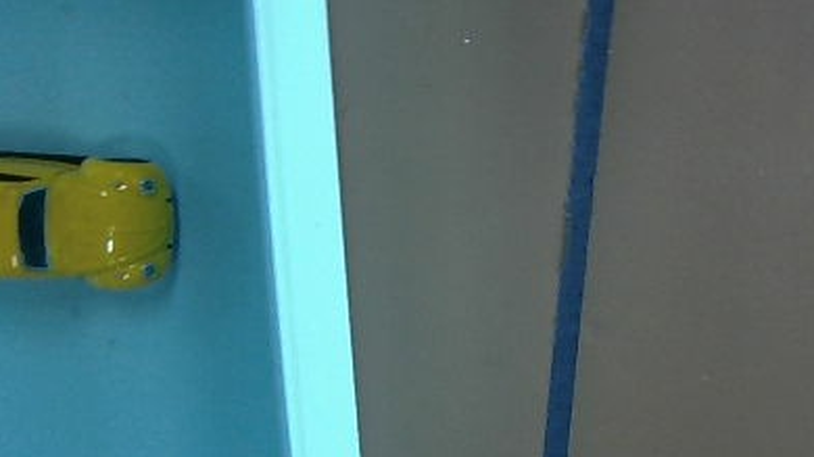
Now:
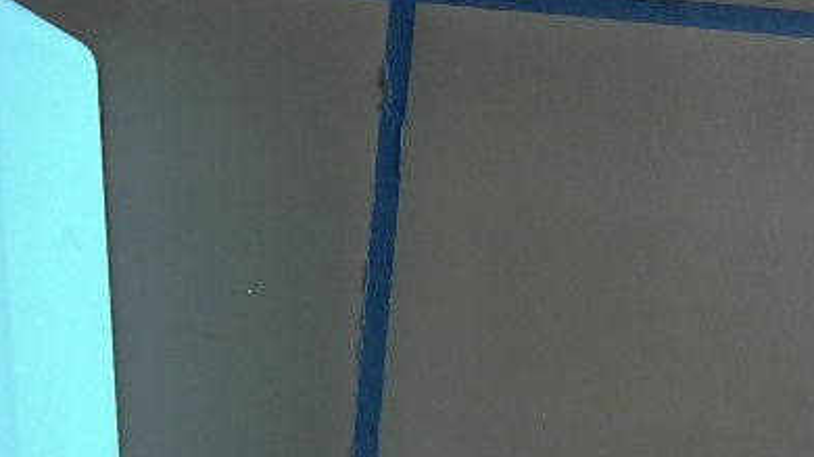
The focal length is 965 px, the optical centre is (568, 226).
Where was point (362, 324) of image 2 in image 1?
[580, 76]
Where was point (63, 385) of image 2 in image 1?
[305, 118]
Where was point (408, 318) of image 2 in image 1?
[627, 70]
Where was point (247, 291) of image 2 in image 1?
[465, 40]
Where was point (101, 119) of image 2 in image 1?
out of view
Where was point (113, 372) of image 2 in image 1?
[333, 121]
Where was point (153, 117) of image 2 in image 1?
out of view
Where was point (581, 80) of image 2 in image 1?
out of view
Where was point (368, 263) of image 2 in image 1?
[588, 13]
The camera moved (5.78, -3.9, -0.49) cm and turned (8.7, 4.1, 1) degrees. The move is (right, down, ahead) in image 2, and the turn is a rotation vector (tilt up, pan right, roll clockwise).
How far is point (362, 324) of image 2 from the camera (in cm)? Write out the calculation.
Match in image 1: (580, 76)
Lens distortion: small
Corrected for the turn = (580, 76) rotated by (-8.7, -4.1, -1) degrees = (510, 224)
Shift in x = 510 - 362 = 148 px
Pixels from centre = 510 - 568 = -58 px
Depth = (focal length * move right - pixels from centre * move ahead) / shift = (965 * 5.78 - (-58) * (-0.49)) / 148 = (5577.7 - 28.42) / 148 = 5549.28 / 148 = 37.5 cm
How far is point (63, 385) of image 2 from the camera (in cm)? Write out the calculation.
Match in image 1: (305, 118)
Lens distortion: small
Corrected for the turn = (305, 118) rotated by (-8.7, -4.1, -1) degrees = (230, 270)
Shift in x = 230 - 63 = 167 px
Pixels from centre = 230 - 568 = -338 px
Depth = (focal length * move right - pixels from centre * move ahead) / shift = (965 * 5.78 - (-338) * (-0.49)) / 167 = (5577.7 - 165.62) / 167 = 5412.08 / 167 = 32.4 cm
